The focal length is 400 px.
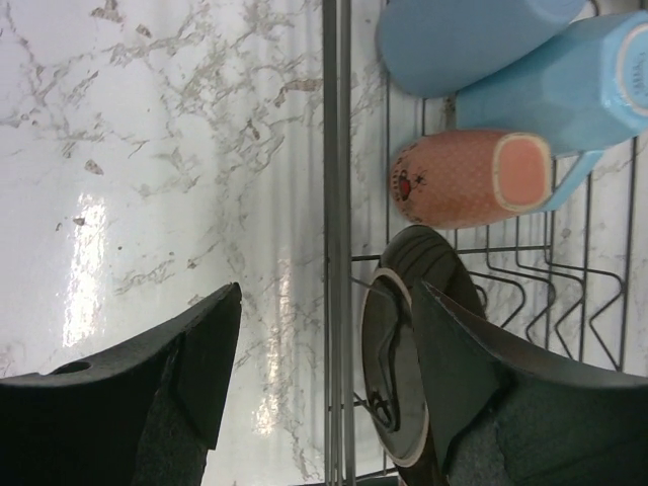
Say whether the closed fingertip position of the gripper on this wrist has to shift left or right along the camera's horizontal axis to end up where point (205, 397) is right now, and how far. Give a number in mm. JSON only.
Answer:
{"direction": "left", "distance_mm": 32}

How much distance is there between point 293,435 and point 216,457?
2.24 inches

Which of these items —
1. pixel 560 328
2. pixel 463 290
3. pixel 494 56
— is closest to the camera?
pixel 463 290

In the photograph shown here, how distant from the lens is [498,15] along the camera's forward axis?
7.75 inches

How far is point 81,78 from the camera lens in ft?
0.767

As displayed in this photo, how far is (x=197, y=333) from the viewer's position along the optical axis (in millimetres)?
101

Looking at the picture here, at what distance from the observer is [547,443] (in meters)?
0.059

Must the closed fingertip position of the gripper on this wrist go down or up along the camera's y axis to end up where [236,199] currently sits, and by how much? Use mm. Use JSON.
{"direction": "up", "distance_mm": 49}

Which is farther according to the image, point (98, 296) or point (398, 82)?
point (398, 82)

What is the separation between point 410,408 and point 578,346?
11.23 inches

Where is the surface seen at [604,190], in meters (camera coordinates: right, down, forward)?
(0.275, -0.054, 0.393)

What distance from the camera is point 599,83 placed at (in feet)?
0.661

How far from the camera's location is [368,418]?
1.044 ft

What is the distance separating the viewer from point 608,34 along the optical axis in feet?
0.655

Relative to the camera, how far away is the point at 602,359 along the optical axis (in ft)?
1.351

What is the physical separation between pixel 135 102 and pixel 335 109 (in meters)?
0.133

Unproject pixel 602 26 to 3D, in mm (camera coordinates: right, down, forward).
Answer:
(143, -114, 206)

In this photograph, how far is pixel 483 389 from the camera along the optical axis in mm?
80

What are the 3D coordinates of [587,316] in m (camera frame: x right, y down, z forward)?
(0.261, 0.073, 0.398)

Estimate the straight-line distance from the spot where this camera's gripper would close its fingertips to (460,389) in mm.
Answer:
66

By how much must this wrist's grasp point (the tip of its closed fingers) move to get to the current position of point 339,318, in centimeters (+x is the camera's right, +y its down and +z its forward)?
(0.9, 3.8, 15.5)

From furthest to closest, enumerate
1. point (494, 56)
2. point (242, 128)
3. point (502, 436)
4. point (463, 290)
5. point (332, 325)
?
point (332, 325) > point (242, 128) > point (494, 56) > point (463, 290) > point (502, 436)

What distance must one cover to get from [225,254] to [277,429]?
0.451 ft

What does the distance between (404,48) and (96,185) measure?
213 mm

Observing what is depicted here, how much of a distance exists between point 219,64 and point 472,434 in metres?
0.258

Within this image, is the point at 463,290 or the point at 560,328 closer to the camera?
the point at 463,290

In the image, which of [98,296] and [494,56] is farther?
[98,296]
